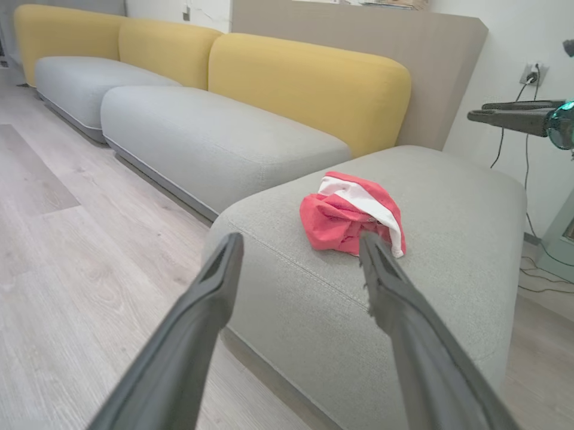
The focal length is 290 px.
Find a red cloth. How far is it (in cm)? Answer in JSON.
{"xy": [351, 208], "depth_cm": 45.5}
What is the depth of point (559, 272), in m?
1.22
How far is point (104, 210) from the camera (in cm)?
108.4
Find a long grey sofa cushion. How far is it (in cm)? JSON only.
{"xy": [224, 150], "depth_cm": 93.6}
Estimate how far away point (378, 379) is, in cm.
40.9
